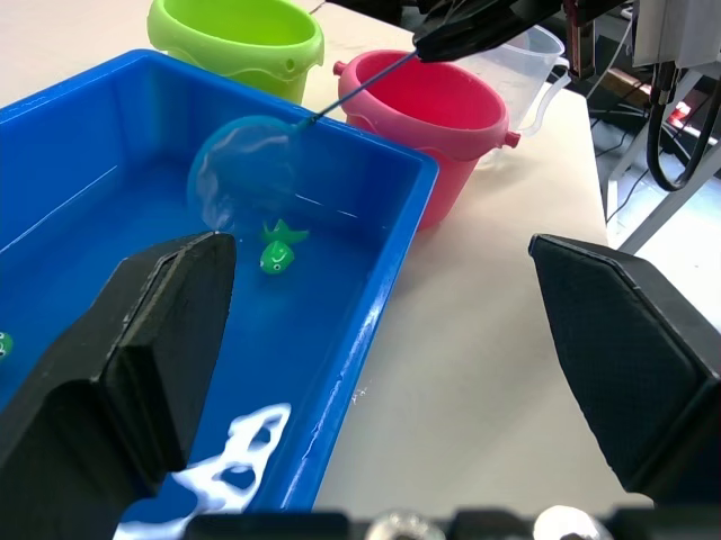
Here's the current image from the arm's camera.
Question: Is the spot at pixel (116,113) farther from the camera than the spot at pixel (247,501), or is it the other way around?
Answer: the spot at pixel (116,113)

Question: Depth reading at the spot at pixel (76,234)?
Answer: 24.4 cm

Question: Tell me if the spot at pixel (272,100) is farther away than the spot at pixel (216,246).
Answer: yes

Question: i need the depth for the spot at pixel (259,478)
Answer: 17.8 cm

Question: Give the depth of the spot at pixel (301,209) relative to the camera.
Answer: 29.0 cm

